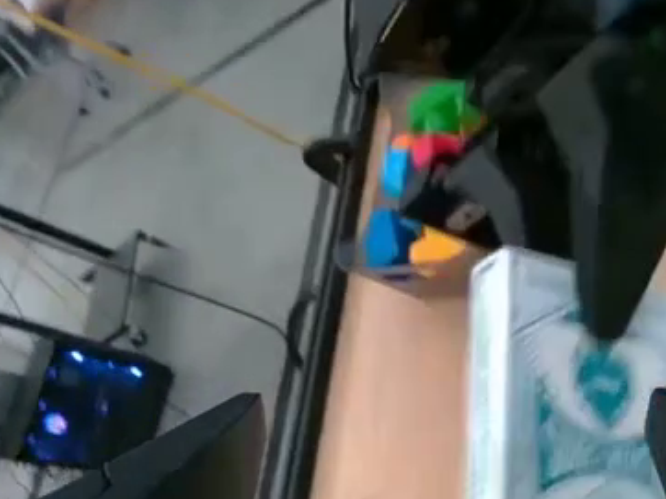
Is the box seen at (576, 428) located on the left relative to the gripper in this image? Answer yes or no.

No.

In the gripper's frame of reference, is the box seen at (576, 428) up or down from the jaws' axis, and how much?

0.028 m down.

